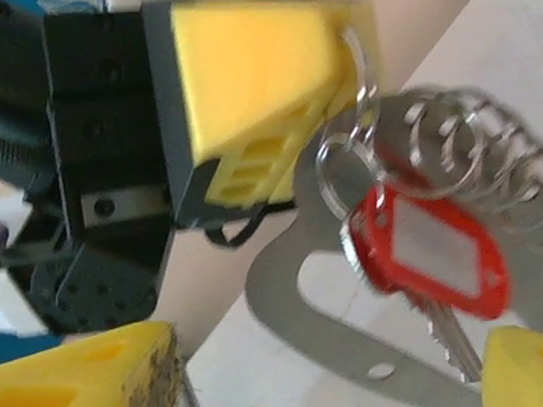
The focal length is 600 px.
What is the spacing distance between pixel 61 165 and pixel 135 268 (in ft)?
0.37

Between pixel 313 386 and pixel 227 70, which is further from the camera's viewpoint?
pixel 313 386

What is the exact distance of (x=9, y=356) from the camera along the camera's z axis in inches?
31.46

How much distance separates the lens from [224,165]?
0.439ft

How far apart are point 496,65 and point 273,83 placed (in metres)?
0.63

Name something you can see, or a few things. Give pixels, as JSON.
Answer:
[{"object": "keyring", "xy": [437, 242]}]

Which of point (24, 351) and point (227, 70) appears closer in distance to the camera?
point (227, 70)

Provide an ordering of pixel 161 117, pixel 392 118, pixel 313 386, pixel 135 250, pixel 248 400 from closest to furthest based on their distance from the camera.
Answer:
1. pixel 392 118
2. pixel 161 117
3. pixel 135 250
4. pixel 313 386
5. pixel 248 400

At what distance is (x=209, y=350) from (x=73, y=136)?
0.66m

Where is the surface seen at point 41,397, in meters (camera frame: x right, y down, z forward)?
(-0.028, 0.023, 0.077)

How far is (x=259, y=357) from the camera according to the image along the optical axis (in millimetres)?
701

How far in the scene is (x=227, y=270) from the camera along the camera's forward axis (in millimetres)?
868

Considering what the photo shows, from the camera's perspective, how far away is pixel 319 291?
687 millimetres

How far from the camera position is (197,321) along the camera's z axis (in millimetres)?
874

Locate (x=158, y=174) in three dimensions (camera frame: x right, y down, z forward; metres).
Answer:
(-0.034, -0.009, 0.186)

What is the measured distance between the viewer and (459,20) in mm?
790

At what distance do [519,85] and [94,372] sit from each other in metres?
0.63

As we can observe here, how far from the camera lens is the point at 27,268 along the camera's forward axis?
296mm
